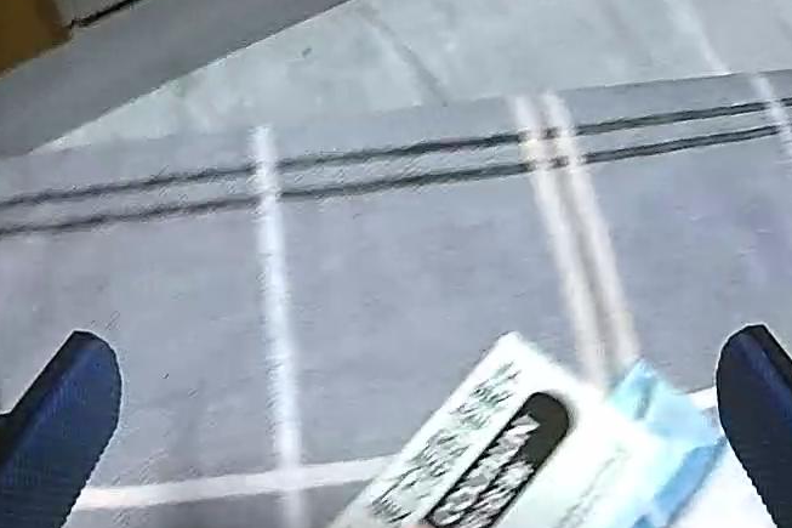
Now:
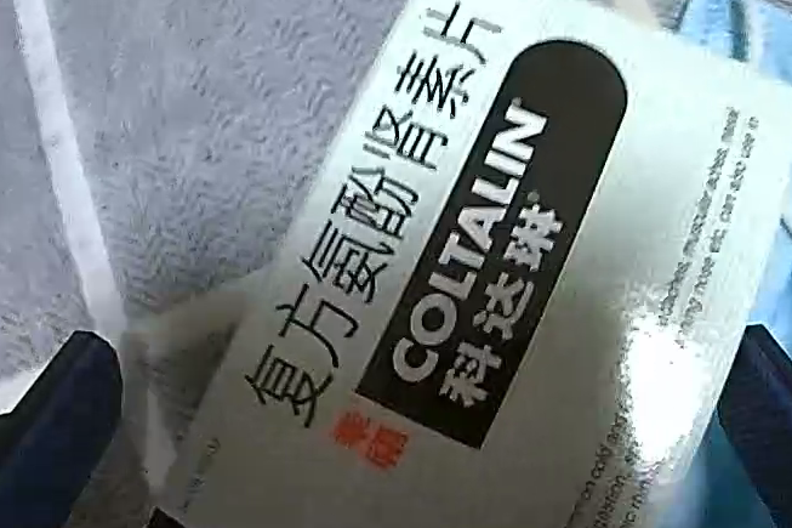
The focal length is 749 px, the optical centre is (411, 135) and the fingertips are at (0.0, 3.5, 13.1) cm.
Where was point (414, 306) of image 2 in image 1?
[454, 492]
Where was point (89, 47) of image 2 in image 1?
[304, 319]
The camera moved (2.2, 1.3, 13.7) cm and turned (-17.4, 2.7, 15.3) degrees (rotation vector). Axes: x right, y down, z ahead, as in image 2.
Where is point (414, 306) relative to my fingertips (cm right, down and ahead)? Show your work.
Match in image 1: (454, 492)
Lens distortion: too large to triangulate
Depth ≈ 10.6 cm
Right of the camera = (x - centre x) * depth / focal length = (414 - 411) * 10.6 / 749 = 0.0 cm
Down from the camera = (y - centre y) * depth / focal length = (306 - 135) * 10.6 / 749 = 2.4 cm
From the fingertips = (right, down, depth) - fingertips = (0.0, 2.4, 10.6) - (0.0, 3.5, 13.1) = (0.0, -1.1, -2.5) cm
Between the fingers? maybe
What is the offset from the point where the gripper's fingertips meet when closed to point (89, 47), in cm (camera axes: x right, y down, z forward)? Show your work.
Match in image 1: (304, 319)
Lens distortion: too large to triangulate
Depth ≈ 14.2 cm
Right of the camera ≈ -6.6 cm
Down from the camera ≈ -1.8 cm
From the fingertips = (right, down, depth) - fingertips = (-6.6, -1.8, 14.2) - (0.0, 3.5, 13.1) = (-6.6, -5.3, 1.1) cm
Between the fingers? no
